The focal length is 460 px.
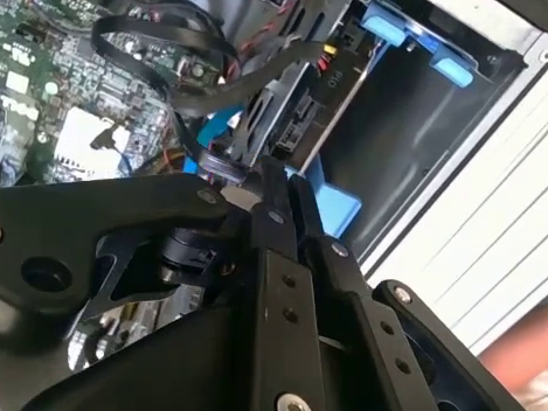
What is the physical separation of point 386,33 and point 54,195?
0.429 ft

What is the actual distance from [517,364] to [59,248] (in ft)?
2.304

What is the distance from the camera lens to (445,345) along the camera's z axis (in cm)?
10.5

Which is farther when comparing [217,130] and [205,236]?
[217,130]

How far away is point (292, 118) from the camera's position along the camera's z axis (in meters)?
0.196

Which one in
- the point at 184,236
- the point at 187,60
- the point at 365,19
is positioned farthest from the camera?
the point at 187,60

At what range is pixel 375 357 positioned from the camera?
8.5 cm

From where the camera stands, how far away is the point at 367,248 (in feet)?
0.735

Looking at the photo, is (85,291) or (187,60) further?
(187,60)

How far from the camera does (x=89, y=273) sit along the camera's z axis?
74 mm

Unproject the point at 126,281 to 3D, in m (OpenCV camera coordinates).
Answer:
(-0.033, 0.017, 0.101)

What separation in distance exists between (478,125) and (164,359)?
15.8 centimetres

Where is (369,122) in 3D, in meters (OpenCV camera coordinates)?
(0.057, -0.050, 0.277)

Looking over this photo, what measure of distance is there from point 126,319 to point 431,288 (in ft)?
0.937

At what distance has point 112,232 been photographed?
0.288 feet

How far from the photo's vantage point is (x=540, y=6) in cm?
15.6

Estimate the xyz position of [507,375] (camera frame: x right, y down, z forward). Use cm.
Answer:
(32.5, 23.6, 64.5)

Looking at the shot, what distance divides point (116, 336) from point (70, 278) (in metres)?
0.354

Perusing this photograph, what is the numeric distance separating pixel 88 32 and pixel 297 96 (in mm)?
179

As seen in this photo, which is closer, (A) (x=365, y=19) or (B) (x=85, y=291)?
(B) (x=85, y=291)

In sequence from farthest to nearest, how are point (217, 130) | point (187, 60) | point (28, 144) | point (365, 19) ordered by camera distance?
point (28, 144) > point (187, 60) > point (217, 130) > point (365, 19)

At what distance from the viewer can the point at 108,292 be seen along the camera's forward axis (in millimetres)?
95

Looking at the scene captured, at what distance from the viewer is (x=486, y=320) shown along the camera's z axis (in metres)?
0.484
